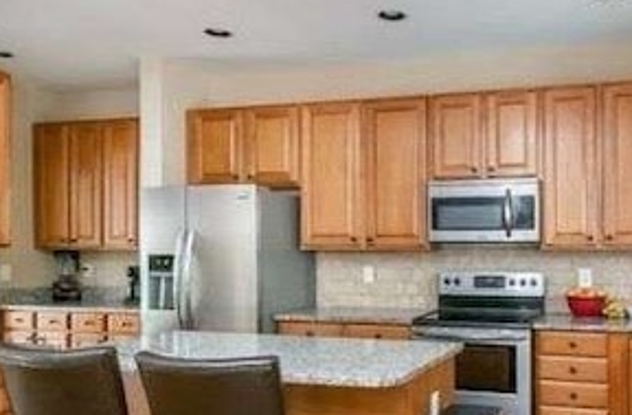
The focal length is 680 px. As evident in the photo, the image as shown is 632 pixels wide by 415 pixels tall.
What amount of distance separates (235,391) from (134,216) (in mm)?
3732

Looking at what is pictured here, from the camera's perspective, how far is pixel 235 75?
542 cm

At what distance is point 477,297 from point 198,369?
2.81 m

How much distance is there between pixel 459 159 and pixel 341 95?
1.16 m

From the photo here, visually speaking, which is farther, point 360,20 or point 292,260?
point 292,260

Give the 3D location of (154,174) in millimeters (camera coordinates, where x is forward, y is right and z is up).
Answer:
(4991, -1057, 205)

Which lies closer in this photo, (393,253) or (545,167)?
(545,167)

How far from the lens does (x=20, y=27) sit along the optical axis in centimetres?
458

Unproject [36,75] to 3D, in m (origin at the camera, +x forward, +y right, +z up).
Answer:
(5.73, -2.03, 0.96)

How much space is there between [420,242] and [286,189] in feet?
3.54

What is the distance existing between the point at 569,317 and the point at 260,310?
196 cm

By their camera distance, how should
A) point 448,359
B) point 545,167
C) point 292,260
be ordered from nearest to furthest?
point 448,359, point 545,167, point 292,260

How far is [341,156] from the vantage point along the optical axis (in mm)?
4680

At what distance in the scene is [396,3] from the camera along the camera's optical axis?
12.4 feet

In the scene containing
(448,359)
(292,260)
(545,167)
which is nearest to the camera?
(448,359)

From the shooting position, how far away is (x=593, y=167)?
394cm

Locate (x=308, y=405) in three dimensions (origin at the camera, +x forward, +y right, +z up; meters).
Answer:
(2.55, -0.02, -0.75)

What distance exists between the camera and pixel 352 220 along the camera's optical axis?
4620 mm

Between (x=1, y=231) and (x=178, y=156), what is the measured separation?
1415 mm

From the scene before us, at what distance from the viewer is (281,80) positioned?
5308 mm

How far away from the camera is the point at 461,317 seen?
4.15 metres

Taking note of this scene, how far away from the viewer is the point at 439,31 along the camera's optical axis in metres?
4.21
